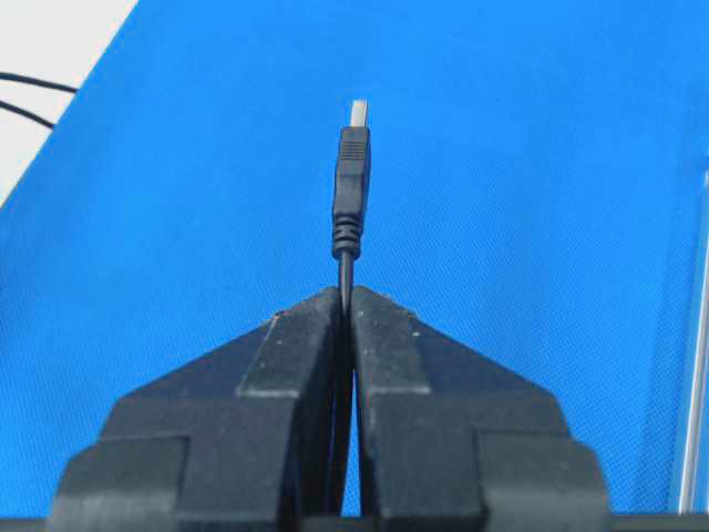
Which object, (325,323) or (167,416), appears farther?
(325,323)

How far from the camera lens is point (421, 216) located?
26.7 cm

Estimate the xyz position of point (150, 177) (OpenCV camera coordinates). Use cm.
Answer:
(-7.7, -3.8, 27.7)

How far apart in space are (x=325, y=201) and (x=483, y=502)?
21.3 cm

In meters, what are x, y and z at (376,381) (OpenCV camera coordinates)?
(0.003, 0.013, 0.085)

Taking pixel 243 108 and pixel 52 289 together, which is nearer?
pixel 52 289

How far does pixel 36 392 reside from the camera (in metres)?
0.237

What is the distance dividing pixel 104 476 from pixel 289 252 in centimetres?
19.6

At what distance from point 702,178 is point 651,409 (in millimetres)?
95

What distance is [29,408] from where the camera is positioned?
23.4cm

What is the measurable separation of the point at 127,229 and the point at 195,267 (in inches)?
1.23

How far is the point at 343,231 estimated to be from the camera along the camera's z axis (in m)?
0.162

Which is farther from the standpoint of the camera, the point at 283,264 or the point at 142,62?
the point at 142,62

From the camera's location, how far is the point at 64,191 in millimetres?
275

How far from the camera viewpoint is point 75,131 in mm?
289

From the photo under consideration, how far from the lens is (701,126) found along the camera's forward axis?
0.929 feet

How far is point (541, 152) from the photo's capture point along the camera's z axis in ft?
0.919

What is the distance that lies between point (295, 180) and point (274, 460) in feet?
0.702

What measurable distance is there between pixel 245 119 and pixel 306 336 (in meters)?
0.196

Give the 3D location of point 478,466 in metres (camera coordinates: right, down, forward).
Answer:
(0.012, 0.018, 0.069)

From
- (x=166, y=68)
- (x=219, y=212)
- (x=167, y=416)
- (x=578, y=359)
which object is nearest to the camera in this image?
(x=167, y=416)

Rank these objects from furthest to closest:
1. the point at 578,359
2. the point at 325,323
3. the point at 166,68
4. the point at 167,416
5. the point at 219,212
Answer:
the point at 166,68
the point at 219,212
the point at 578,359
the point at 325,323
the point at 167,416

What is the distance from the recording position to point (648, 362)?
24.0cm
